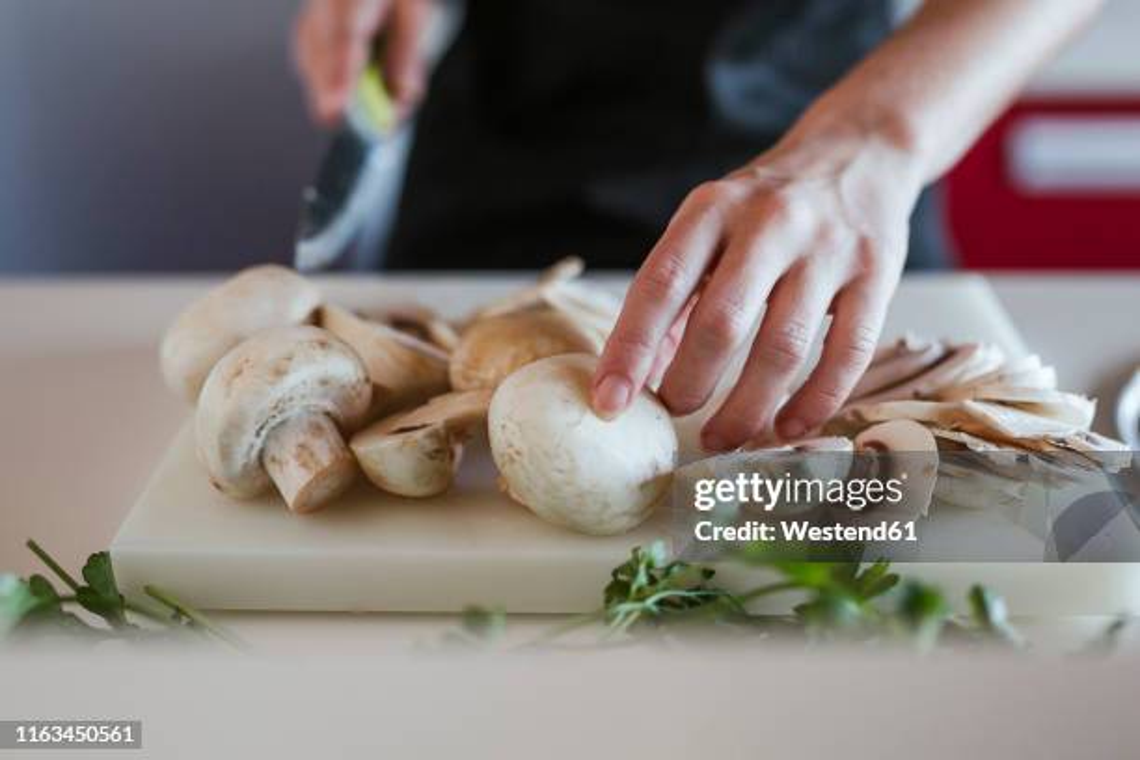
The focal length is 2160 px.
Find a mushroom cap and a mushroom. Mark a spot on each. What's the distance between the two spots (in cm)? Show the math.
Mushroom cap: at (578, 447), depth ≈ 67.2 cm
Mushroom: at (284, 416), depth ≈ 70.8 cm
Gap across the image ≈ 9.7 cm
Depth gap = 70.8 - 67.2 = 3.6 cm
Distance = √(gap across the image² + depth gap²) = √(9.7² + 3.6²) = 10.3 cm
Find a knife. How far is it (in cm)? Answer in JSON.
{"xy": [345, 177], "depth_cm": 95.0}
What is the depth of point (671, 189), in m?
1.070
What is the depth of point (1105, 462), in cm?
70.8
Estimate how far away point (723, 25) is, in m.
1.079
